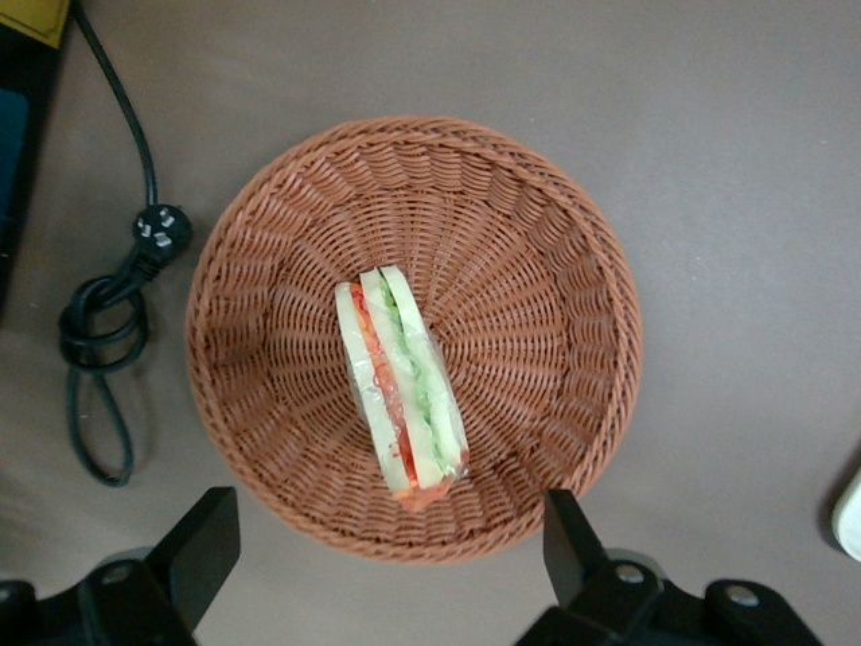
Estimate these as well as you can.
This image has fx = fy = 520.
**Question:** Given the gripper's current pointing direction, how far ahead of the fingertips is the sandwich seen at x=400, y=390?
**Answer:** 138 millimeters.

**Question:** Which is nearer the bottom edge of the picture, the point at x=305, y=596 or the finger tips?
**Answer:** The point at x=305, y=596.

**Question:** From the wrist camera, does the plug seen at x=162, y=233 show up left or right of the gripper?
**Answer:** Left.

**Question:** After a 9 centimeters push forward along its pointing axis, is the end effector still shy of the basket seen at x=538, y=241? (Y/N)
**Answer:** Y.

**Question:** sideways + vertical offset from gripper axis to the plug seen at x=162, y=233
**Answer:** Left by 172 millimeters, up by 85 millimeters.

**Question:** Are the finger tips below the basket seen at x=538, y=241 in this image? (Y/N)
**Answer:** Y.

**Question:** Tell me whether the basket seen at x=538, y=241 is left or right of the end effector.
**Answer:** Right.

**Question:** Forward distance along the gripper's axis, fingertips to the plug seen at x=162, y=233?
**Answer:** 208 millimeters.

